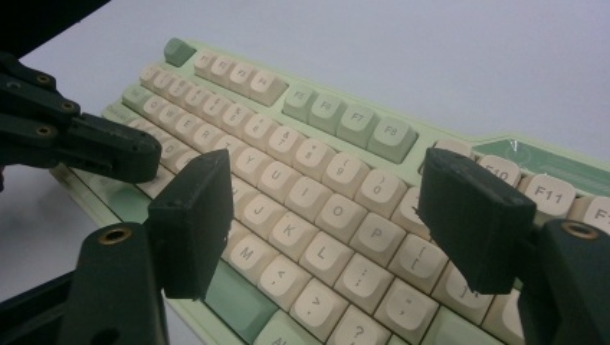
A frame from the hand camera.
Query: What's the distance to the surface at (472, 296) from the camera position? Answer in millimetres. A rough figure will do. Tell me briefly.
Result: Around 109 millimetres.
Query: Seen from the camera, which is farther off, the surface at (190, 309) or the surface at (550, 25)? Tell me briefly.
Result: The surface at (550, 25) is the farther one.
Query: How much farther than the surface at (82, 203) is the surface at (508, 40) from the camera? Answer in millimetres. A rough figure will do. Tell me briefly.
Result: My estimate is 30 millimetres.
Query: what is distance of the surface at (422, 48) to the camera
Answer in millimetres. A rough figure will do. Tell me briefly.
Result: I'd say 231 millimetres.
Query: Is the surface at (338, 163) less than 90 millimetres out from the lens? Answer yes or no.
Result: No
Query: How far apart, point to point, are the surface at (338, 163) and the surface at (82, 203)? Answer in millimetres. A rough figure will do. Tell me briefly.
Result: approx 157 millimetres
